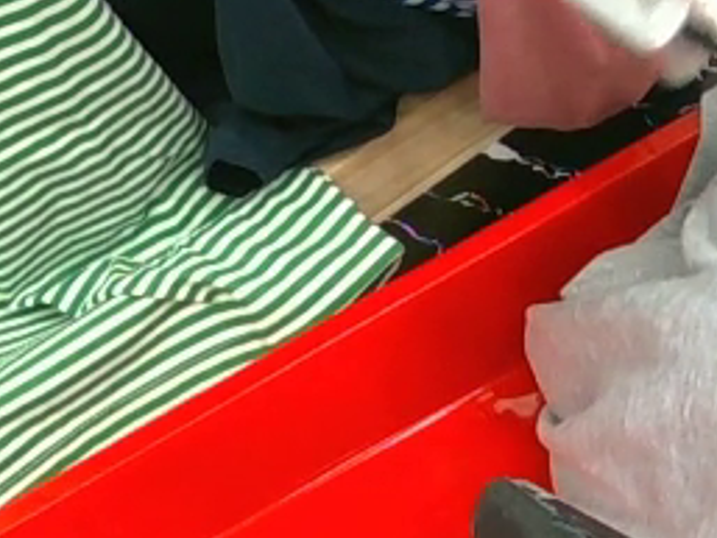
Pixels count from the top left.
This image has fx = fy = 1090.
If you stretched a string from pixel (319, 79) straight to pixel (450, 221), how long would it be? Roughly is fine. Write numbers in words. thirteen centimetres
Give me the depth of pixel (486, 402). Roughly is fine. Write numbers in words. fifty centimetres
Please compute the straight-line distance between pixel (548, 168) and pixel (182, 87). Roughly is fine. Write numbers in words. nineteen centimetres
What's the range from the camera to pixel (224, 118)? Roughly is fine. Write numbers in words. fifty-two centimetres
Now find how far pixel (372, 508) is from pixel (224, 118). Roughly is fine. Write numbers in words. nineteen centimetres
